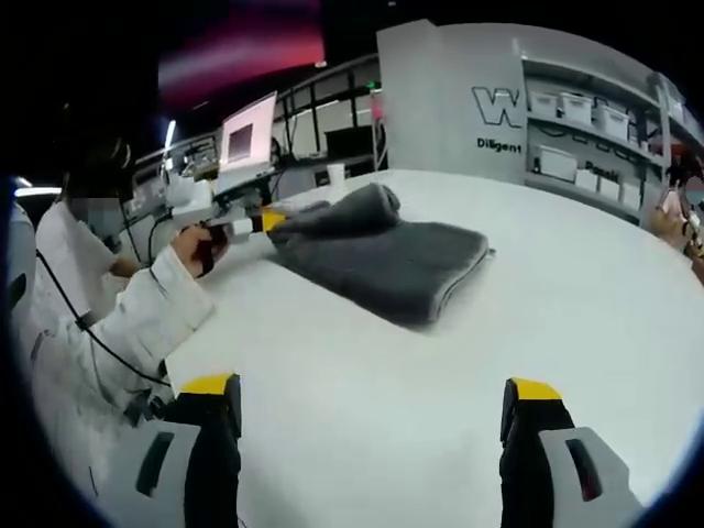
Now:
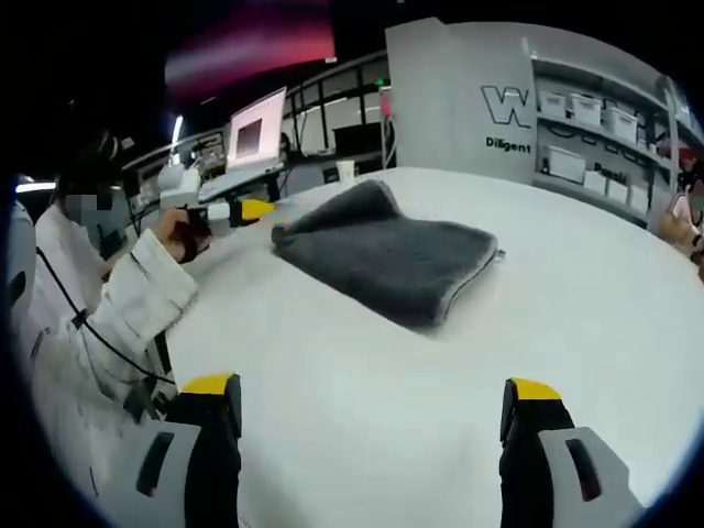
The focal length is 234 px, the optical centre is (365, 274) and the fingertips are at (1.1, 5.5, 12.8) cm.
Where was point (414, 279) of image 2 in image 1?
[407, 279]
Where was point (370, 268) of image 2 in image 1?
[365, 270]
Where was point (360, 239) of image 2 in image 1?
[356, 241]
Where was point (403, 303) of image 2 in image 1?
[396, 301]
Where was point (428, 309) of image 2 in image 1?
[421, 307]
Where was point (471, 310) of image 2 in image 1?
[464, 308]
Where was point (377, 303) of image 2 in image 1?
[370, 301]
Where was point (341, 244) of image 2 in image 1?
[337, 247]
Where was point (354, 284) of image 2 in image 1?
[347, 283]
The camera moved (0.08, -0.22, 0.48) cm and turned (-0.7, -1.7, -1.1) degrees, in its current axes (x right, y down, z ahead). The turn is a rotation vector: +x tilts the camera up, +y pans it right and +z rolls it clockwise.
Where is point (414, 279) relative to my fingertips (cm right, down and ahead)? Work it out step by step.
Same point in image 1: (407, 279)
Lens distortion: small
Without the rotation = (407, 279) rotated by (0.7, 1.7, 1.1) degrees = (414, 277)
Shift in y = 277 - 279 = -2 px, too small to triangulate
Depth: about 23.3 cm
Right of the camera = (x - centre x) * depth / focal length = (414 - 365) * 23.3 / 234 = 4.9 cm
Down from the camera = (y - centre y) * depth / focal length = (279 - 274) * 23.3 / 234 = 0.5 cm
Offset = (right, down, depth) - fingertips = (4.9, 0.5, 23.3) - (1.1, 5.5, 12.8) = (3.8, -5.0, 10.5) cm
If I closed now, would that point be between the fingertips? no
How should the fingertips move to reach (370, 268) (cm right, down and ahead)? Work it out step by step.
Same point in image 1: (365, 270)
Lens distortion: small
Without the rotation = (365, 270) rotated by (0.7, 1.7, 1.1) degrees = (372, 267)
Shift in x = 372 - 370 = 2 px, too small to triangulate
Depth: about 26.4 cm
Right of the camera = (x - centre x) * depth / focal length = (370 - 365) * 26.4 / 234 = 0.6 cm
Down from the camera = (y - centre y) * depth / focal length = (268 - 274) * 26.4 / 234 = -0.7 cm
Offset = (right, down, depth) - fingertips = (0.6, -0.7, 26.4) - (1.1, 5.5, 12.8) = (-0.5, -6.2, 13.6) cm
If I closed now, would that point be between the fingertips? no
